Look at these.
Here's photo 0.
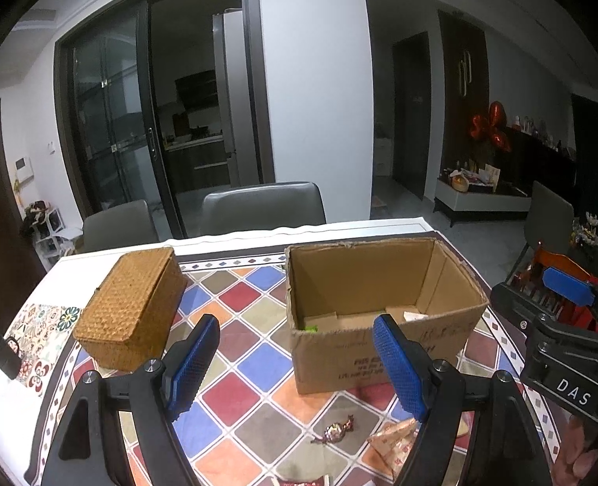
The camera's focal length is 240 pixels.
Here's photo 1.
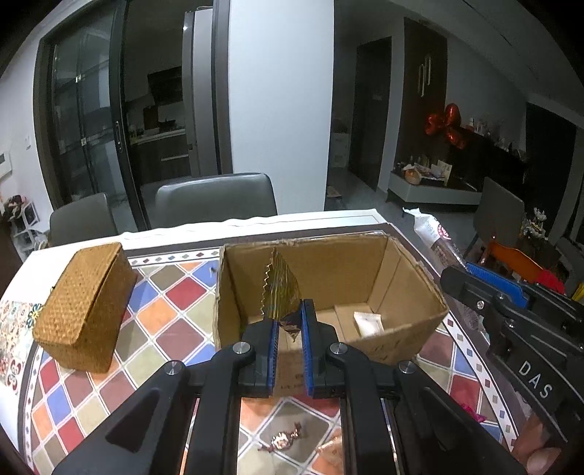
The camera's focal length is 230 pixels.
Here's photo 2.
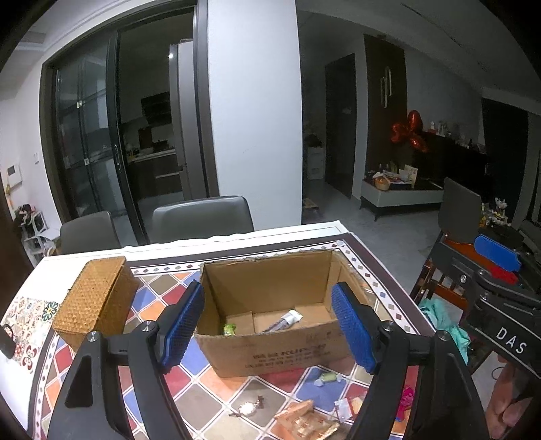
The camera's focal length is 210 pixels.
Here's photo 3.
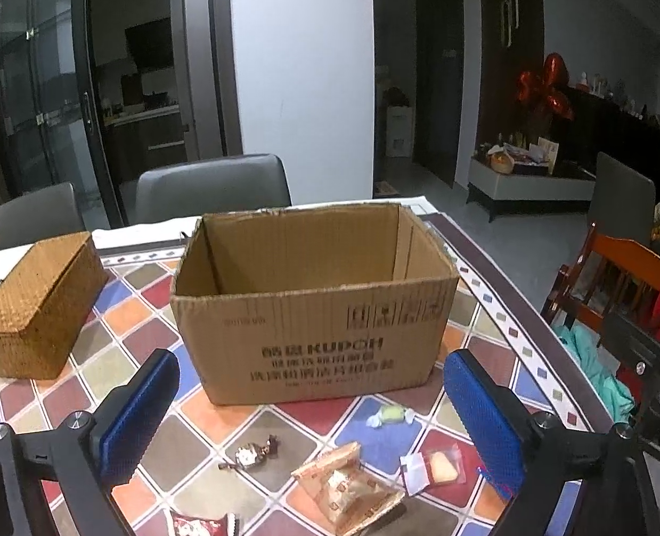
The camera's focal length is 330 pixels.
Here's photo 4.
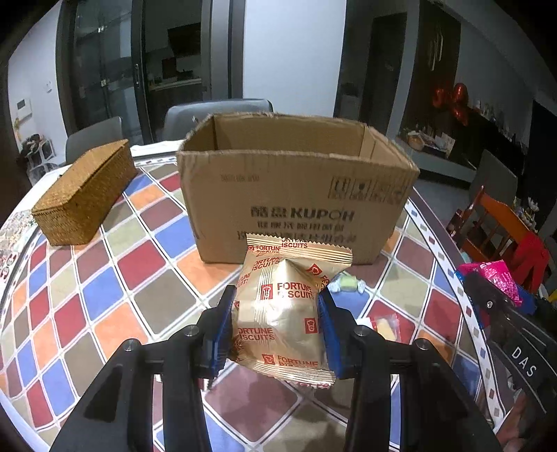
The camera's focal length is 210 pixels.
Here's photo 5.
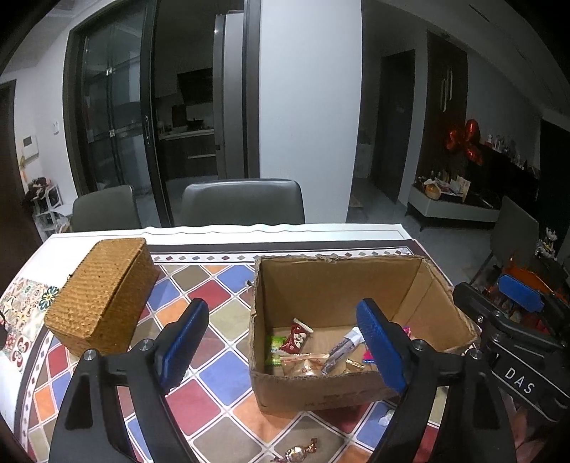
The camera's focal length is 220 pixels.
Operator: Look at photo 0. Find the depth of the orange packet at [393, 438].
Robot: 191 mm.
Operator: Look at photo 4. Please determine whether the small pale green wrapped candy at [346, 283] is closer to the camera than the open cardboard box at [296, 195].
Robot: No
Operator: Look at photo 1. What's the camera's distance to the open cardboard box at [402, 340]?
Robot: I'd say 183 mm.
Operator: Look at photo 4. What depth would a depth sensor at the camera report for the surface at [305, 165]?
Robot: The camera is 164 mm from the surface at [305, 165].
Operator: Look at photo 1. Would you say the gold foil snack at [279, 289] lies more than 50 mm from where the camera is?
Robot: Yes
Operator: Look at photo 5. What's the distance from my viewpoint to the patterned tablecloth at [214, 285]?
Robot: The camera is 413 mm from the patterned tablecloth at [214, 285].
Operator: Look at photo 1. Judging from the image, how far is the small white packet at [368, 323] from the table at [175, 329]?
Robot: It's about 311 mm.
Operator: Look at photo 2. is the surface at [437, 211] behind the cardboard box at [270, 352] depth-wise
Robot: Yes
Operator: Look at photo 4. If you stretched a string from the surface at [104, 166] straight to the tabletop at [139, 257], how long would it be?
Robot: About 215 mm, straight-line.
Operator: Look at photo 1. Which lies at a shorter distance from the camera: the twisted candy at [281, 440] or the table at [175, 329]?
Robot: The twisted candy, I think.
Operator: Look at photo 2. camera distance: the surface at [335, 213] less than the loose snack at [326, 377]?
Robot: No
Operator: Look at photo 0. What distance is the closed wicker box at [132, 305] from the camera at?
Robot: Roughly 314 mm.
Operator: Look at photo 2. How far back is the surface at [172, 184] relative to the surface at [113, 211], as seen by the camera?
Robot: Roughly 1678 mm farther from the camera.
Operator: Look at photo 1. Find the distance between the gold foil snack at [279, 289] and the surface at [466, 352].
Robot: I get 396 mm.
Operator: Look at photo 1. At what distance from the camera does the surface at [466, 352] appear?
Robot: Looks like 269 mm.
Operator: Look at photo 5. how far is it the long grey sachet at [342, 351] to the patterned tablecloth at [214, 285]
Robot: Somewhere around 268 mm.
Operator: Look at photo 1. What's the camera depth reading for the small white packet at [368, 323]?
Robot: The small white packet at [368, 323] sits about 315 mm away.
